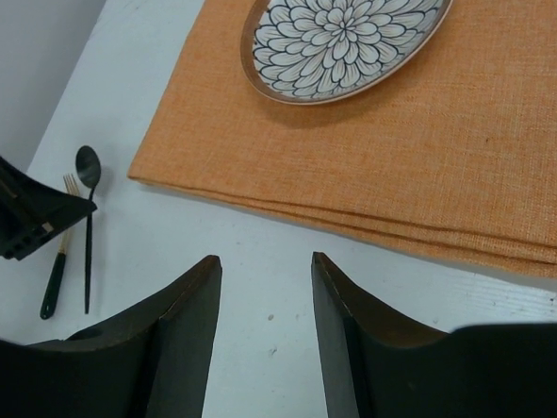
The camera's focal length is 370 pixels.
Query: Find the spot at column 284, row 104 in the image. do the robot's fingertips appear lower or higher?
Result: In the image, the robot's fingertips appear lower than the spot at column 284, row 104.
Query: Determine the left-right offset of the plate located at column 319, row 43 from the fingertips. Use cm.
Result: Should be 4.7cm to the right.
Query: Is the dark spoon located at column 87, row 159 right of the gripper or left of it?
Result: Left, judging by the image.
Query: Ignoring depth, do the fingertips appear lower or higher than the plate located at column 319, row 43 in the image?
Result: The fingertips are lower in the image.
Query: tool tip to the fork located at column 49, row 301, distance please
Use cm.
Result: That's about 41.8cm.
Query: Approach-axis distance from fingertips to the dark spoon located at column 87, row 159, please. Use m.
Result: Looks like 0.266m.
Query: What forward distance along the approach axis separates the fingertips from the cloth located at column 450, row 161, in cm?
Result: 12.0cm ahead.
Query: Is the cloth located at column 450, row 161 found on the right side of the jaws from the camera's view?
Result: Yes.
